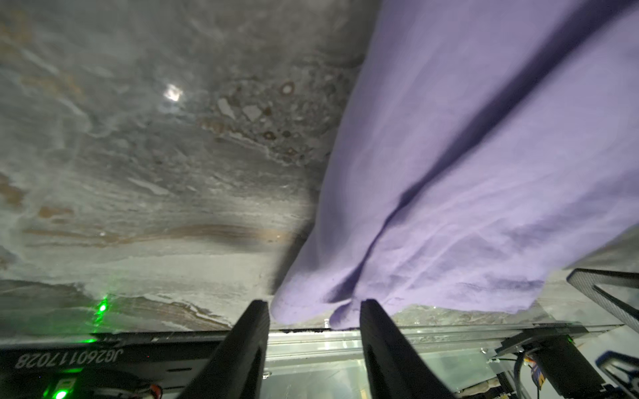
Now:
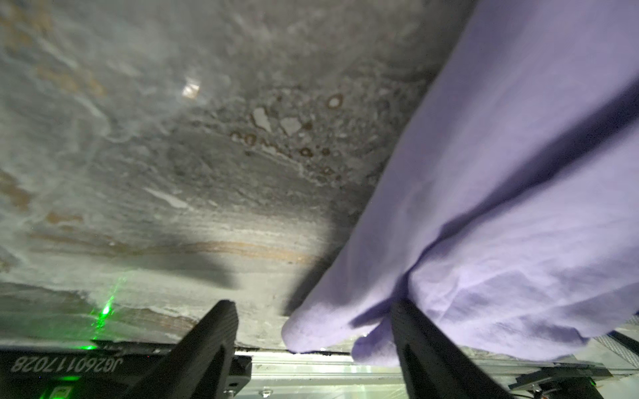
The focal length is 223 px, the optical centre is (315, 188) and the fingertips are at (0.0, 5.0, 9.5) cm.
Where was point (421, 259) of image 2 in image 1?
[385, 227]
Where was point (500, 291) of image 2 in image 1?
[462, 254]
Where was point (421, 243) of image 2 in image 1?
[381, 212]
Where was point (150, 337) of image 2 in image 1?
[147, 326]
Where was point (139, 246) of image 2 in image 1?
[128, 234]
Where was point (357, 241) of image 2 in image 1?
[321, 212]
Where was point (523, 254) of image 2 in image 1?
[475, 216]
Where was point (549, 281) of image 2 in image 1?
[503, 239]
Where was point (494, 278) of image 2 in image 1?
[456, 243]
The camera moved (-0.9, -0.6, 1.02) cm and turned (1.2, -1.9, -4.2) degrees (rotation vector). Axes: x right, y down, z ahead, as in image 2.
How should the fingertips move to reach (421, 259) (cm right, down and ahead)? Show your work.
Match in image 1: (385, 227)
Lens distortion: small
With the camera's turn undone = (385, 227) rotated by (-1.2, 1.9, 4.2) degrees = (390, 238)
Shift in x = 390 - 421 = -31 px
Pixels from centre = 390 - 315 = 75 px
Depth = (focal length · move right - pixels from centre · move ahead) / shift = (223 · (-0.9) - 75 · 1.02) / (-31) = (-200.7 - 76.5) / (-31) = -277.2 / (-31) = 8.9 cm
Right of the camera ≈ 4.3 cm
Down from the camera ≈ 2.7 cm
From the fingertips = (right, down, depth) - fingertips = (4.3, 2.7, 8.9) - (0.0, 5.0, 9.5) = (4.3, -2.3, -0.6) cm
If I closed now, would that point be between the fingertips? no
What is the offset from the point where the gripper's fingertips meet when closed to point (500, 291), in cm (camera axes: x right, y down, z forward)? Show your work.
Match in image 1: (462, 254)
Lens distortion: small
With the camera's turn undone = (462, 254) rotated by (-1.2, 1.9, 4.2) degrees = (468, 272)
Shift in x = 468 - 500 = -32 px
Pixels from centre = 468 - 315 = 153 px
Depth = (focal length · move right - pixels from centre · move ahead) / shift = (223 · (-0.9) - 153 · 1.02) / (-32) = (-200.7 - 156.06) / (-32) = -356.76 / (-32) = 11.1 cm
Right of the camera ≈ 9.2 cm
Down from the camera ≈ 4.9 cm
From the fingertips = (right, down, depth) - fingertips = (9.2, 4.9, 11.1) - (0.0, 5.0, 9.5) = (9.2, -0.1, 1.6) cm
If I closed now, would that point be between the fingertips? no
